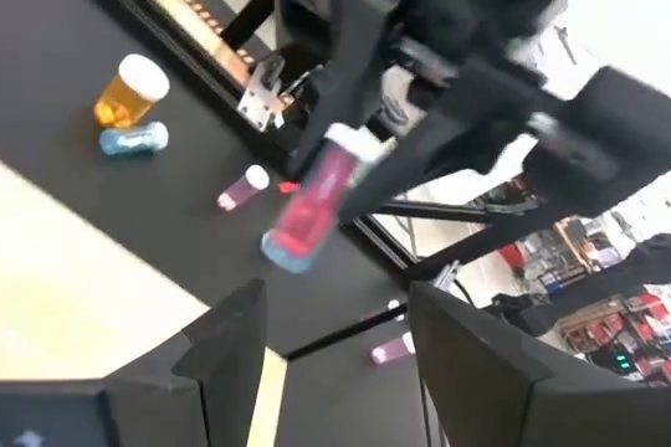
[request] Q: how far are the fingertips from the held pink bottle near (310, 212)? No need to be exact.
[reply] 6 cm
